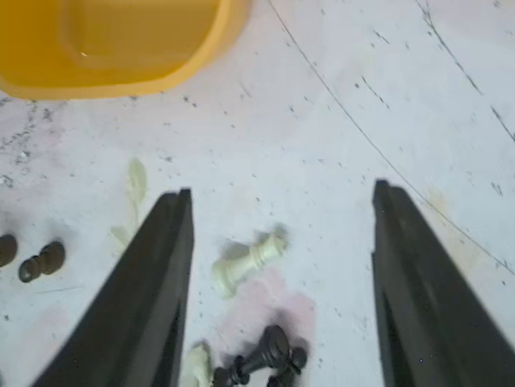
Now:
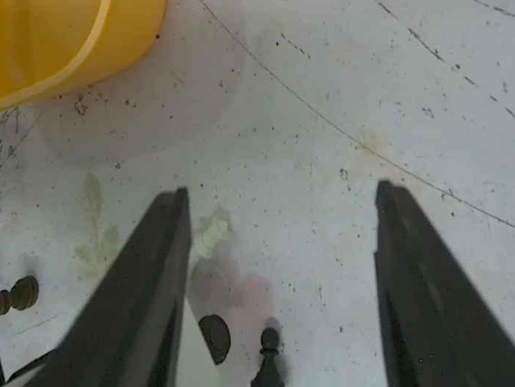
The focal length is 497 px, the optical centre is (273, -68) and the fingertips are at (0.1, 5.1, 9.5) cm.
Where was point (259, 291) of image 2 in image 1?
[303, 309]
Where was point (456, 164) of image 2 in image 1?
out of view
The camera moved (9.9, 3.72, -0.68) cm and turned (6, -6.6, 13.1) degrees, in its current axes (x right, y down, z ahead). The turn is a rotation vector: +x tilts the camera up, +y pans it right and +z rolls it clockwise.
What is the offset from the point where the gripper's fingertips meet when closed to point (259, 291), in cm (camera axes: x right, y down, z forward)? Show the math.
Same point in image 1: (303, 309)
Lens distortion: small
With the camera's turn undone = (303, 309) rotated by (-6, 6.6, -13.1) degrees = (468, 383)
Parallax in x = 468 - 259 = 209 px
Pixels from centre = 468 - 273 = 195 px
Depth = (focal length · move right - pixels from centre · move ahead) / parallax = (497 · 9.9 - 195 · (-0.68)) / 209 = (4920.3 - (-132.6)) / 209 = 5052.9 / 209 = 24.2 cm
Right of the camera ≈ -0.7 cm
Down from the camera ≈ 16.3 cm
Offset = (right, down, depth) - fingertips = (-0.7, 16.3, 24.2) - (0.1, 5.1, 9.5) = (-0.8, 11.2, 14.7) cm
Between the fingers? no
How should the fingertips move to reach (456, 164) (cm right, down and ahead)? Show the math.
Same point in image 1: out of view, so can't triangulate
Estimated depth ≈ 22.7 cm
Right of the camera ≈ 8.4 cm
Down from the camera ≈ 9.9 cm
Offset = (right, down, depth) - fingertips = (8.4, 9.9, 22.7) - (0.1, 5.1, 9.5) = (8.3, 4.8, 13.2) cm
Between the fingers? no
